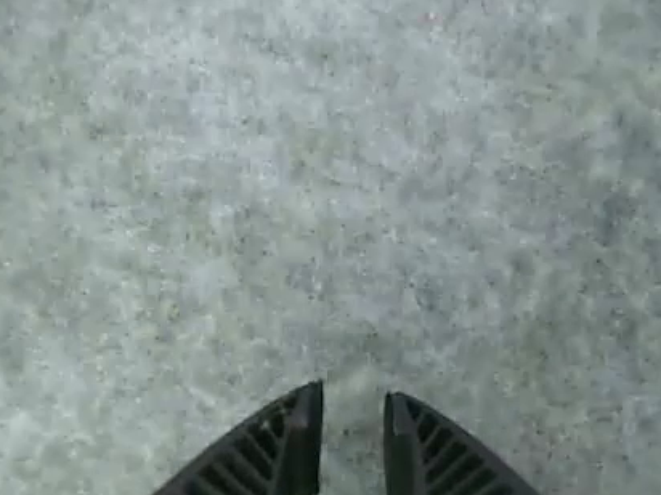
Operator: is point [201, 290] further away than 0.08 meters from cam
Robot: yes
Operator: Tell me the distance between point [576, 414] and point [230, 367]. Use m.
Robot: 0.070 meters
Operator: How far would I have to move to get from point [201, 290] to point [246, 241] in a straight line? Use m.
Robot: 0.013 meters
